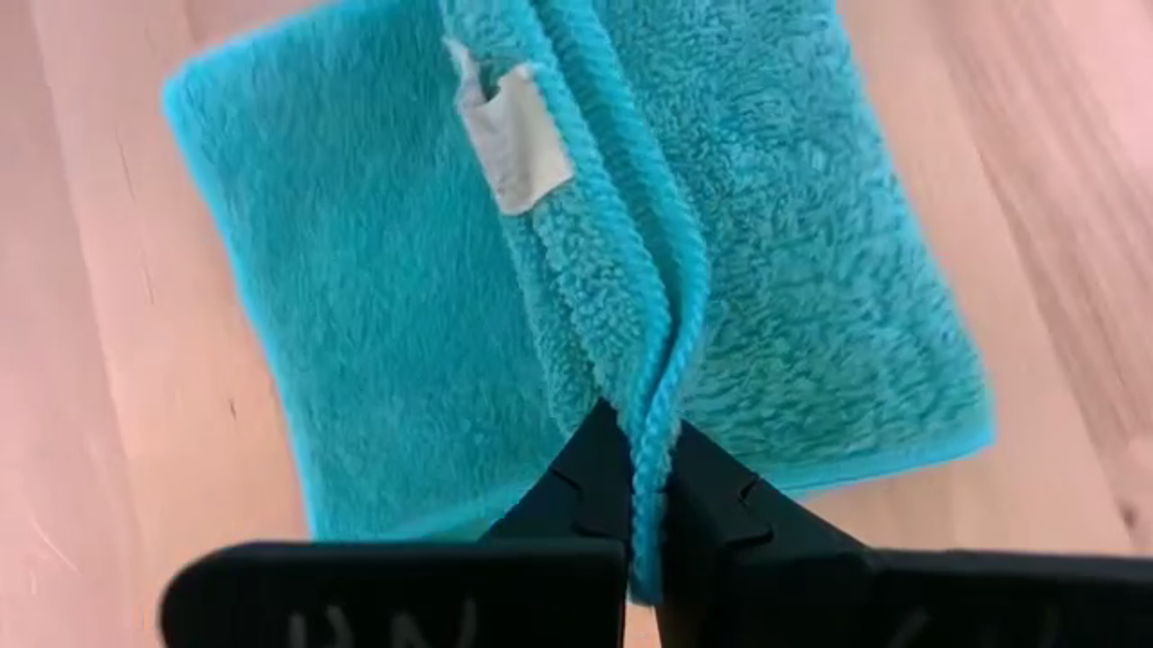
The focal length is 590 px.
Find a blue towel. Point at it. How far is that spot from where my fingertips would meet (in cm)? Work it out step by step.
Where the fingertips would meet: at (635, 431), depth ~ 11.0 cm
Blue towel: at (687, 245), depth ~ 10.6 cm
Ahead = object depth - fingertip depth = 10.6 - 11.0 = -0.4 cm
Right of the fingertips ~ 0.9 cm
Down from the fingertips ~ -3.4 cm
Total distance = sqrt(ahead**2 + right**2 + down**2) = sqrt((-0.4)**2 + 0.9**2 + (-3.4)**2) = 3.5 cm
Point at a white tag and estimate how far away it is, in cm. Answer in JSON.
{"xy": [514, 135], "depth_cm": 11.4}
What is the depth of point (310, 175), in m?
0.147
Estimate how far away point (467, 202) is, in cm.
14.0
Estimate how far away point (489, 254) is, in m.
0.138
